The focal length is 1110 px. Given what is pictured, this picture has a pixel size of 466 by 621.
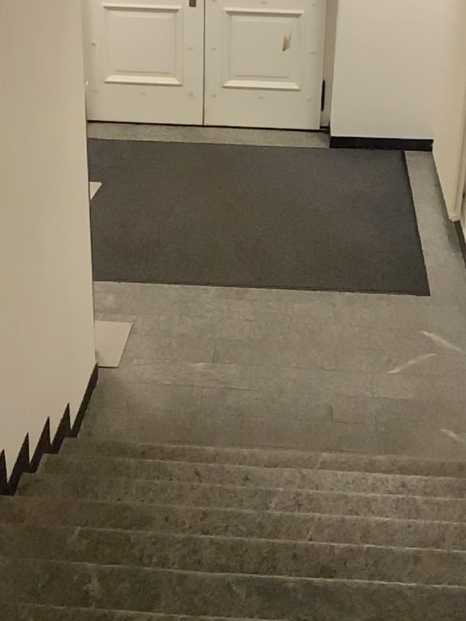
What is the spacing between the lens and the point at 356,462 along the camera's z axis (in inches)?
172

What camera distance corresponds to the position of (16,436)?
12.9 feet

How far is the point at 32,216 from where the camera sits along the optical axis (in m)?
3.90

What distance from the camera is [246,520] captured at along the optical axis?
11.7 feet

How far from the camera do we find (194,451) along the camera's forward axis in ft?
14.5

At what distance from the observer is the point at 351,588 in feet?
9.83

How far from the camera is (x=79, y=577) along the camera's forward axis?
9.53 ft
